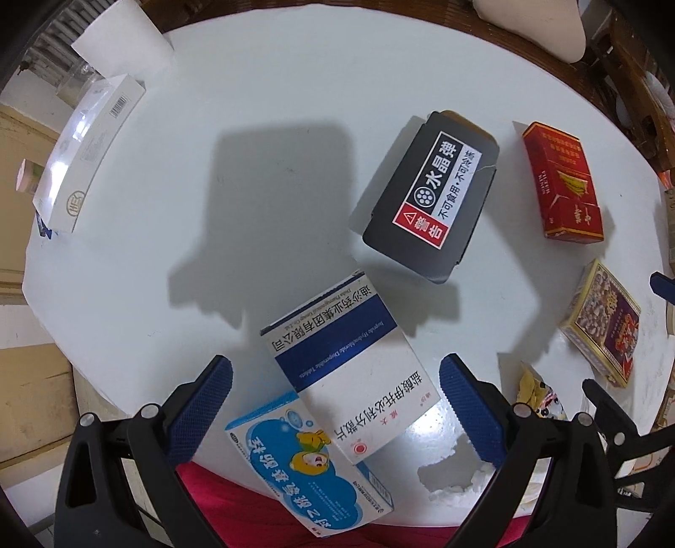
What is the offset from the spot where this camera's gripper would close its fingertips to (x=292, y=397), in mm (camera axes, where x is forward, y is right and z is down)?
(2, -24, 29)

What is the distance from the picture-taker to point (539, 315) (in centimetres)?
13.6

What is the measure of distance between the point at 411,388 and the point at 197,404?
0.100 m

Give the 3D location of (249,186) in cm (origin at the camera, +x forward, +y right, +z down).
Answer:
(15.6, -5.6, -6.4)

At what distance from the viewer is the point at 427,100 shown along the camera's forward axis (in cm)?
14.9

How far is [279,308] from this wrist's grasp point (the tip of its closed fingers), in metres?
0.044

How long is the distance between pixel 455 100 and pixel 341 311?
18.0cm

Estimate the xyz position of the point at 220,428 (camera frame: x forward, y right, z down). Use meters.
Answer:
(0.153, -0.083, 0.106)

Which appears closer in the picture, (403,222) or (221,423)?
(403,222)

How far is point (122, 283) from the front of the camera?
164 mm

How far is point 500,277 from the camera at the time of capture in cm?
14.0

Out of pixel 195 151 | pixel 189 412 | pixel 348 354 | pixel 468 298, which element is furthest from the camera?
pixel 195 151

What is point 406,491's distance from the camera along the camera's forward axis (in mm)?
139

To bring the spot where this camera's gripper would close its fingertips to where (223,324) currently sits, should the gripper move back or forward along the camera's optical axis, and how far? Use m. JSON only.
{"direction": "forward", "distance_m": 0.024}

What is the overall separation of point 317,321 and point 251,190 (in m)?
0.098

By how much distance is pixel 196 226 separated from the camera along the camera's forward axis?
159mm

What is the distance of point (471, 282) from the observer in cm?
14.2

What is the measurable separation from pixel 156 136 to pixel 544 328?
35.5 centimetres

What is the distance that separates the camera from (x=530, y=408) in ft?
0.198

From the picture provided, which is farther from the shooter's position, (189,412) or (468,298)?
(468,298)

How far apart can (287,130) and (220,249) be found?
95 millimetres

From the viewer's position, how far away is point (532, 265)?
13.8 cm

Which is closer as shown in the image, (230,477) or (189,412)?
(189,412)

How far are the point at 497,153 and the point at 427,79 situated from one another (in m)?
0.094

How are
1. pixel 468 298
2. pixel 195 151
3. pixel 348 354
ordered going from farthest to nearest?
pixel 195 151
pixel 468 298
pixel 348 354

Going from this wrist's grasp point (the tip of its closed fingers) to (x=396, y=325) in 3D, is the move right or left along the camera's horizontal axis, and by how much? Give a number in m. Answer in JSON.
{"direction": "right", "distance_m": 0.031}

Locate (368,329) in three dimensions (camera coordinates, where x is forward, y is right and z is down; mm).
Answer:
(123, 16, 22)
